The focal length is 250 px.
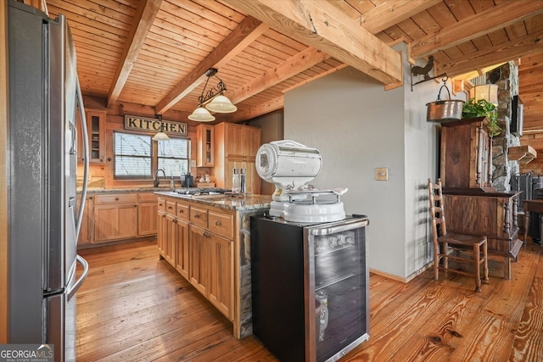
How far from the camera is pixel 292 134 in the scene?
12.8ft

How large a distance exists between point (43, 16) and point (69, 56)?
19 centimetres

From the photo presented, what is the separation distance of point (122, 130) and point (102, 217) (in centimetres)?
175

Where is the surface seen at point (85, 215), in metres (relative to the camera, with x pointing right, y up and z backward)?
(-2.83, -0.53, -3.80)

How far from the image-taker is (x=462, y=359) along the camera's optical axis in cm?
147

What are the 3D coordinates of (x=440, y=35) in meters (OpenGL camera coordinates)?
(1.67, 1.44, -2.46)

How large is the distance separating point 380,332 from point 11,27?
244 centimetres

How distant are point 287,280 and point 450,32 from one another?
274 centimetres

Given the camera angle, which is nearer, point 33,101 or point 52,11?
point 33,101

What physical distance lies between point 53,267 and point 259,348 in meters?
1.24

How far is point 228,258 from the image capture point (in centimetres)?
174

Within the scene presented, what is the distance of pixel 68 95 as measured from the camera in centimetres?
104

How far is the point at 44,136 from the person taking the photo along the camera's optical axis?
900mm

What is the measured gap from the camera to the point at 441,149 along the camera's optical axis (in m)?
3.07

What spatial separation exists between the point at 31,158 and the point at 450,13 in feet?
10.4

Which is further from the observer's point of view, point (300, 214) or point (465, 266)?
point (465, 266)

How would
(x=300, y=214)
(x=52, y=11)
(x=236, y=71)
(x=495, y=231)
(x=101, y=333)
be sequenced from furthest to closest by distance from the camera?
(x=236, y=71), (x=495, y=231), (x=52, y=11), (x=101, y=333), (x=300, y=214)

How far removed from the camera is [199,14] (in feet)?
7.55

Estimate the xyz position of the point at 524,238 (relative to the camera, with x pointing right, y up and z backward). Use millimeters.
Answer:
(3928, -895, -3879)

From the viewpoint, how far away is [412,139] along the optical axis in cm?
268

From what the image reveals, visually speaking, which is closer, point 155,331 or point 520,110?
point 155,331

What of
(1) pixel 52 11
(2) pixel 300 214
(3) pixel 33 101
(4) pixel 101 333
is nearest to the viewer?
(3) pixel 33 101

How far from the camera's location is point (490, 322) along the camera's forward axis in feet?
5.98
